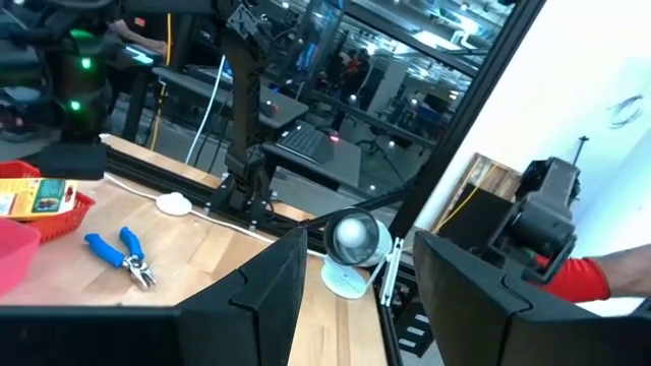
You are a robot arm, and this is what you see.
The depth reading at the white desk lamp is 0.65 m.
